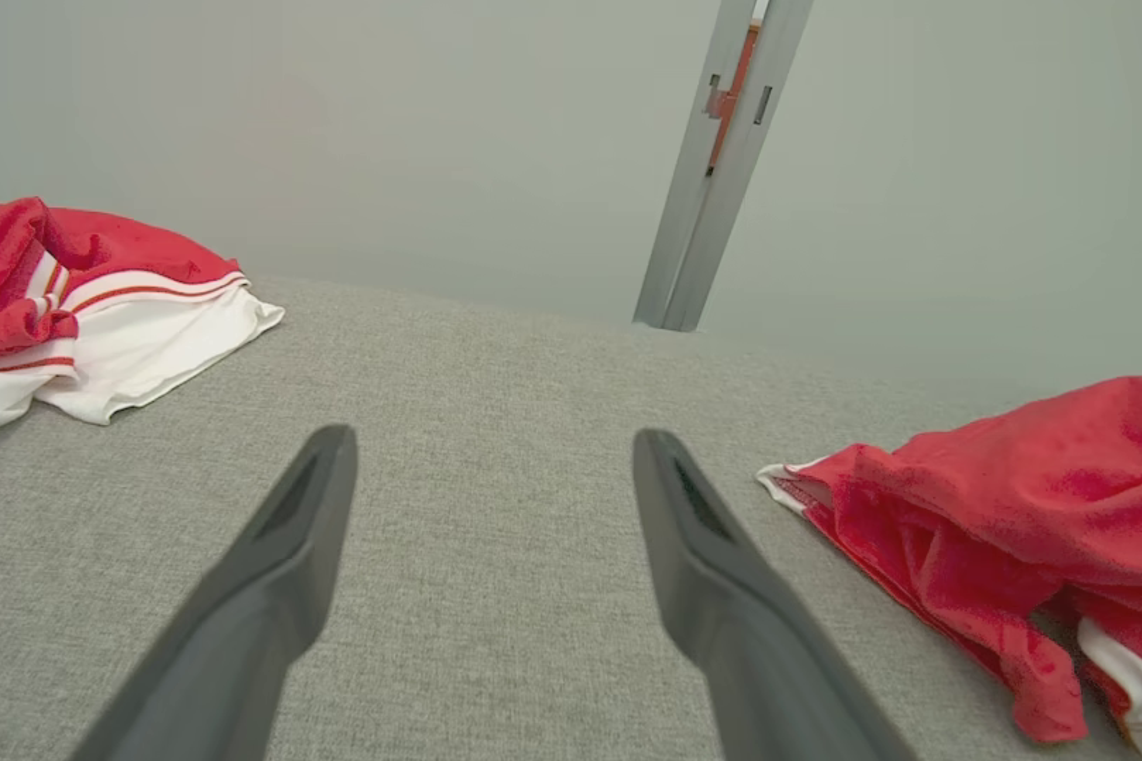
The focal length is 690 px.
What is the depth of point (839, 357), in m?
0.788
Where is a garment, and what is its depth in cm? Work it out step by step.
Position in the image: (1096, 493)
Edge pixels: (1050, 398), (1120, 728)
Apparent size = √((1120 - 1050)² + (728 - 398)²) = 337 px
True size ≈ 11.6 cm
Depth = focal length × true size / apparent size = 690 × 11.6 / 337 = 23.8 cm
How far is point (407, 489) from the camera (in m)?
0.279
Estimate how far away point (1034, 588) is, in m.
0.228
